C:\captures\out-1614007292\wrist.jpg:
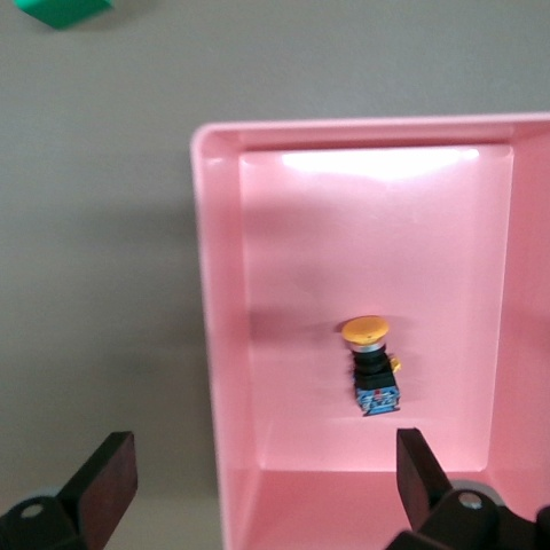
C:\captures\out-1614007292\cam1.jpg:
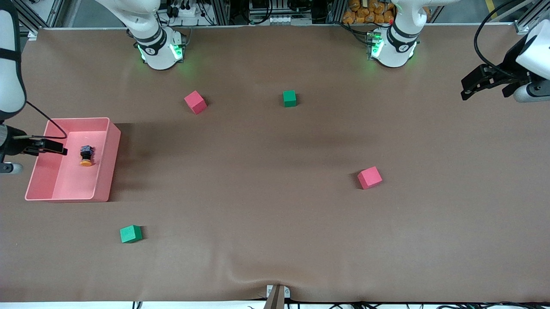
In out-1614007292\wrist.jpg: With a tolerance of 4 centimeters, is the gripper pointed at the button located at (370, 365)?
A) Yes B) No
B) No
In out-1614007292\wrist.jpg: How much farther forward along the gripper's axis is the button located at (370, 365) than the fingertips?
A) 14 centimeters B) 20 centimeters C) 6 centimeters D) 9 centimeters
B) 20 centimeters
